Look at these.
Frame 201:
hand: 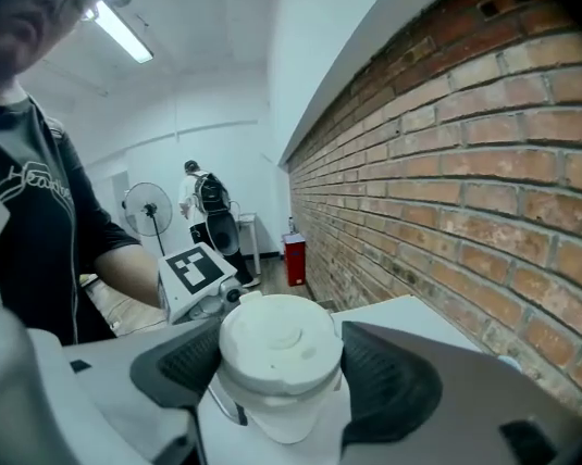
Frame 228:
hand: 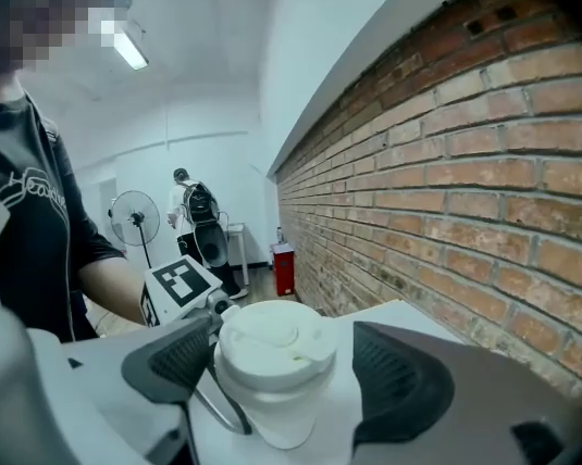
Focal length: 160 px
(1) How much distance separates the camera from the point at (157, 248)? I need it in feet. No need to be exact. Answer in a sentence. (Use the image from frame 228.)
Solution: The camera is 7 ft from the point at (157, 248).
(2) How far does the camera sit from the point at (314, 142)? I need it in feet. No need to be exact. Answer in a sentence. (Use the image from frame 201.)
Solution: It's roughly 3 ft from the lens.
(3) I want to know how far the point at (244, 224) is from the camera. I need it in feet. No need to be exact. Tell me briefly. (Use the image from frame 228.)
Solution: Roughly 8 ft from the viewpoint.
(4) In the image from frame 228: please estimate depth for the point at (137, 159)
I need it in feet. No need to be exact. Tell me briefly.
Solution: Looks like 6 ft.
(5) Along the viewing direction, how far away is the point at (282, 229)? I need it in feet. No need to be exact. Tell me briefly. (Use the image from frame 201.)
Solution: Around 8 ft.
